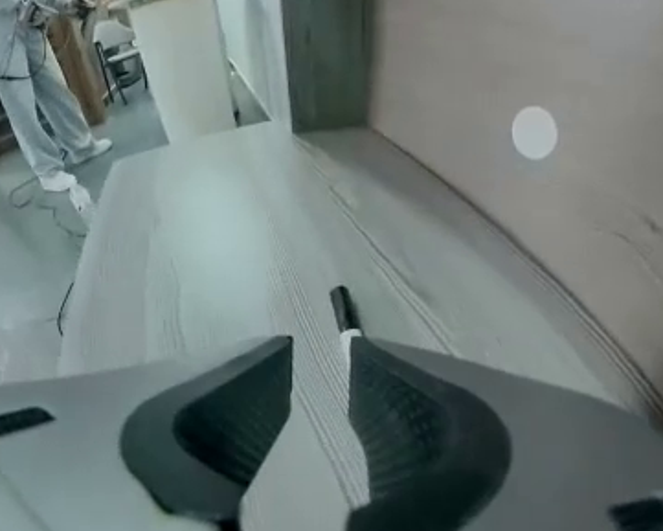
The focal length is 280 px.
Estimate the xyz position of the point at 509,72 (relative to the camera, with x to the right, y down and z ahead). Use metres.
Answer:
(0.172, -0.171, 0.192)

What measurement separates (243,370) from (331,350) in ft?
0.433

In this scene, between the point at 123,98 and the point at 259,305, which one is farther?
the point at 123,98

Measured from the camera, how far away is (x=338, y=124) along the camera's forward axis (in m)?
0.433

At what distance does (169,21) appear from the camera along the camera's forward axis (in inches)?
21.82

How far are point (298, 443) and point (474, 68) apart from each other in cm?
36.2

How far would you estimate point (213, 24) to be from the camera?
26.18 inches

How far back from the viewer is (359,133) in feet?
1.390

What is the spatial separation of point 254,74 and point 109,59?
1797mm

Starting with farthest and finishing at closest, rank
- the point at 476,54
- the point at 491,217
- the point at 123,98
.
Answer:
the point at 123,98, the point at 491,217, the point at 476,54

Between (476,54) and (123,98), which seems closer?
(476,54)

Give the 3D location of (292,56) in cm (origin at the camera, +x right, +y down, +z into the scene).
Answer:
(-5.7, -30.5, 32.8)

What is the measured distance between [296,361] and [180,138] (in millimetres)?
1038

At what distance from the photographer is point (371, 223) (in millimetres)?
293

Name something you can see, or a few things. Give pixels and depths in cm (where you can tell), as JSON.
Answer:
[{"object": "round white knob", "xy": [535, 133], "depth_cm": 20.3}, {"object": "person", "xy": [41, 15]}, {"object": "black cap", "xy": [338, 309], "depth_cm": 21.7}]

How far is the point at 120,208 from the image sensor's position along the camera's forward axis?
308 millimetres

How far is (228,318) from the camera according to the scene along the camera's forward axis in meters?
0.224

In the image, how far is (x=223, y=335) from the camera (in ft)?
0.707
